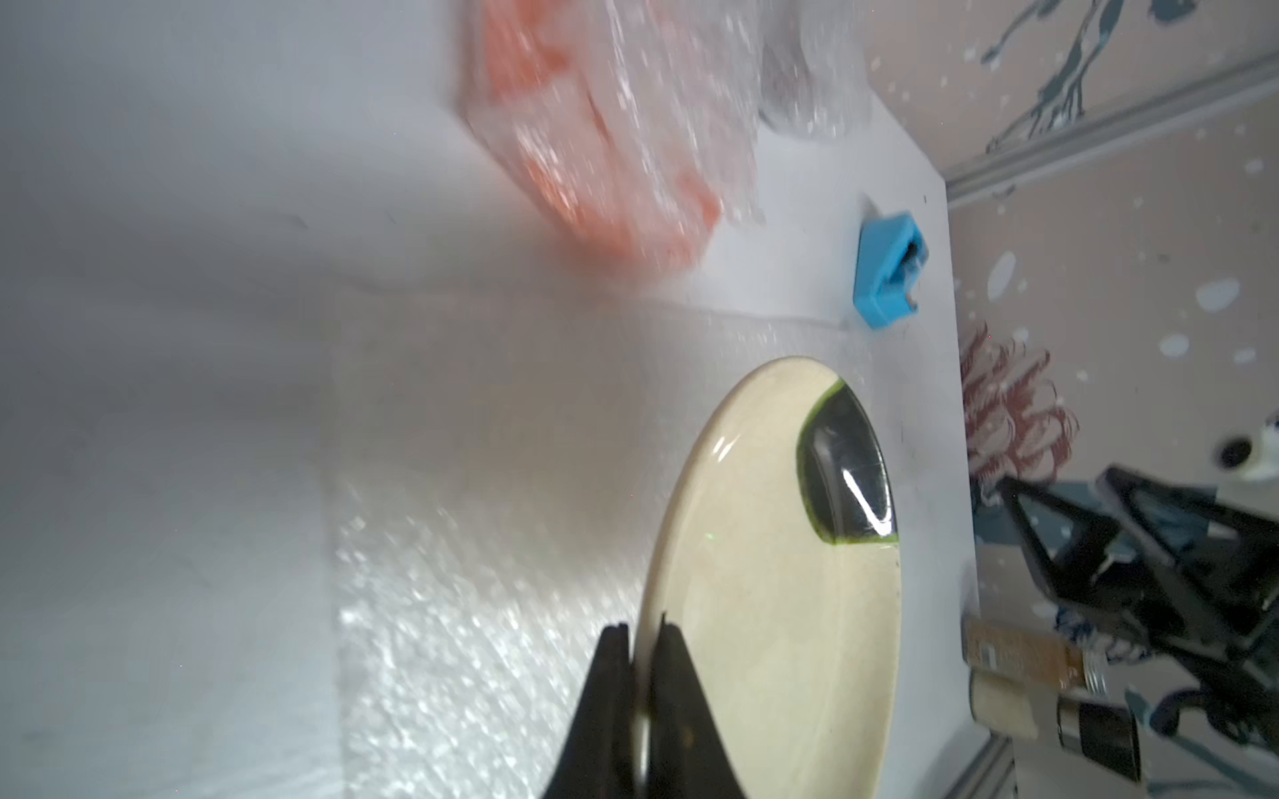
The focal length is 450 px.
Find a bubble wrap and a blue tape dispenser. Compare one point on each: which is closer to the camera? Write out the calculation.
Bubble wrap: at (521, 417), depth ≈ 19.1 cm
Blue tape dispenser: at (890, 251), depth ≈ 42.2 cm
Depths: 19.1 < 42.2
Closer: bubble wrap
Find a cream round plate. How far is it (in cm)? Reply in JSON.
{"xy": [775, 575], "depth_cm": 14.7}
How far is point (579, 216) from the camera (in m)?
0.20
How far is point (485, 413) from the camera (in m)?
0.18
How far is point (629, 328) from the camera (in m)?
0.23
